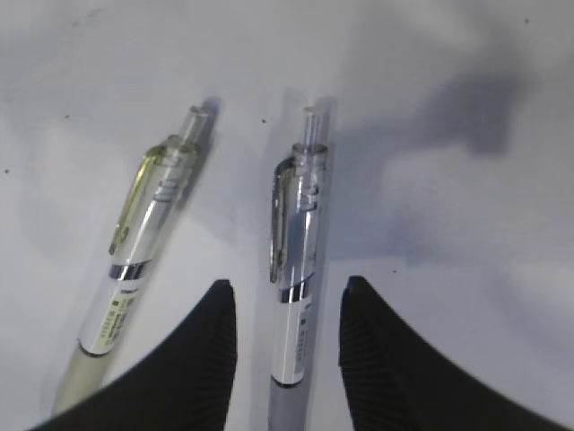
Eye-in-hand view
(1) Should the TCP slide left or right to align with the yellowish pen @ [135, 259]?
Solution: Left.
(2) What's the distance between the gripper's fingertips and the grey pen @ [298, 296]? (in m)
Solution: About 0.024 meters.
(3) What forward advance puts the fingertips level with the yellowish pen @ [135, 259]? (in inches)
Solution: About 1.0 inches.
